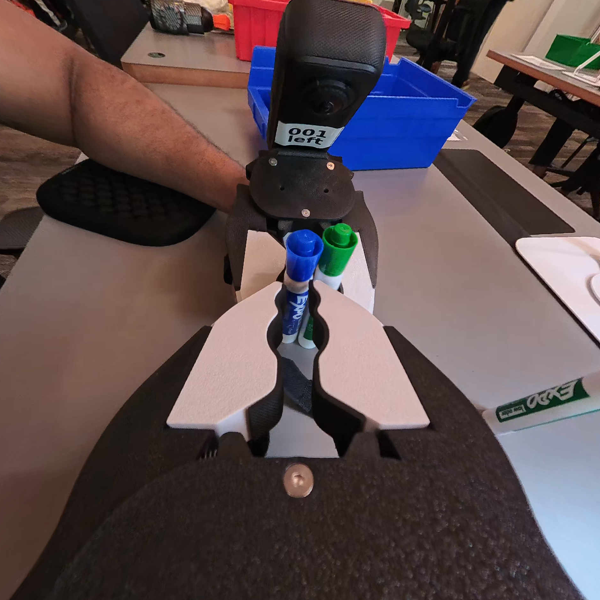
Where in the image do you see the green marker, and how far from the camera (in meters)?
(337,256), 0.126 meters

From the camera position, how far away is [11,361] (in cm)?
18.8

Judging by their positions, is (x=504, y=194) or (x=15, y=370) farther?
(x=504, y=194)

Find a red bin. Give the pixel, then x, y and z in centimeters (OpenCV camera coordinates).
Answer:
(257, 25), at (-9.5, -61.0, 57.1)

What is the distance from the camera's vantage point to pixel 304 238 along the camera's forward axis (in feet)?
0.395

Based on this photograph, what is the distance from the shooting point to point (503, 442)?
0.636 feet

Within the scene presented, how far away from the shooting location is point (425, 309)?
10.29 inches

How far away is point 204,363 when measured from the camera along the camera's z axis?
8.0 cm

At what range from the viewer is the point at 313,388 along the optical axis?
7.7cm

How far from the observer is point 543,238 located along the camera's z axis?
35.5 cm

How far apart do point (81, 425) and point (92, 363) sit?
0.146 feet

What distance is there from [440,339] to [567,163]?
11.186 feet

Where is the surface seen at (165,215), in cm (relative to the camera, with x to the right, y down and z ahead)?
(-14.5, -9.1, 27.5)

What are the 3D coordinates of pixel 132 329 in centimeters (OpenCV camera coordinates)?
(-14.0, 2.5, 21.4)

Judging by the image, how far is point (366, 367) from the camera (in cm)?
7.9

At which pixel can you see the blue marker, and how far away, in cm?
[295,309], 16.1 cm

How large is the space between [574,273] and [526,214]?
0.418ft

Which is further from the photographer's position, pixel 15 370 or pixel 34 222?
pixel 34 222

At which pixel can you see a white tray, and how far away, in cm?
(568, 276), 31.2 cm

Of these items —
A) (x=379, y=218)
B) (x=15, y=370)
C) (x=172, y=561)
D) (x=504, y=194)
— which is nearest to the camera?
(x=172, y=561)

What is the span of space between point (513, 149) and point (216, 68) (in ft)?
10.513
